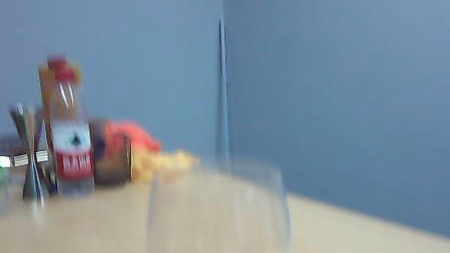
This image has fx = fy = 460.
distance from the metal jigger @ x=27, y=119 to the red-labelled bottle @ x=69, y=124? Tell me briefly.
About 3.1 inches apart.
How long is the red-labelled bottle physically? Answer in a sentence.
It's 10.2 inches long.
